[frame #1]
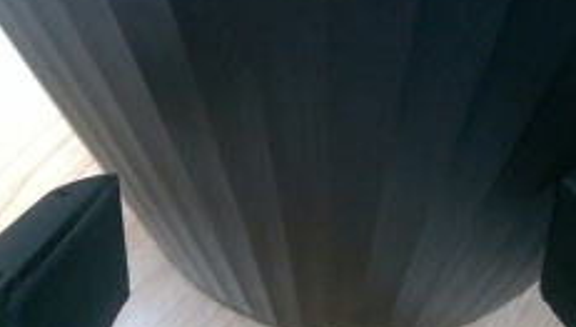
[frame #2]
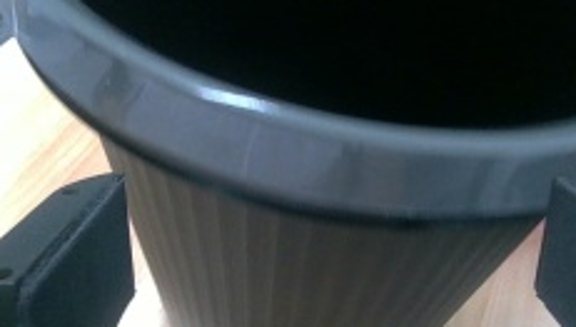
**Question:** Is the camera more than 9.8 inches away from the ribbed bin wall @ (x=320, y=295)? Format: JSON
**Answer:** {"answer": false}

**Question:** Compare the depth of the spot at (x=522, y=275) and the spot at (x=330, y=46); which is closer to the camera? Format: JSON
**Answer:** {"answer": "spot at (x=330, y=46)"}

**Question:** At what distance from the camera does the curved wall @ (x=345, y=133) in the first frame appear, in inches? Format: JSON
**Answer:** {"answer_in": 3.1}

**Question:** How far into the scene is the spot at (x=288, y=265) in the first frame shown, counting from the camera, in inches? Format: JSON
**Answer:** {"answer_in": 5.2}

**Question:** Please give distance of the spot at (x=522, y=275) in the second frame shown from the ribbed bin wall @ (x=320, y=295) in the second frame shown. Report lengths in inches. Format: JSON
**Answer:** {"answer_in": 11.4}

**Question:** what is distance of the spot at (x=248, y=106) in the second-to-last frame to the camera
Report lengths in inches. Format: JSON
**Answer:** {"answer_in": 3.0}

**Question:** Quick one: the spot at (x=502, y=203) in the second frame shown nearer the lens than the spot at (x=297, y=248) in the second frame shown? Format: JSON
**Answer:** {"answer": true}

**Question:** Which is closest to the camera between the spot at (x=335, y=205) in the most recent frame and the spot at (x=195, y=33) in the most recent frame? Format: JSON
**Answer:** {"answer": "spot at (x=335, y=205) in the most recent frame"}

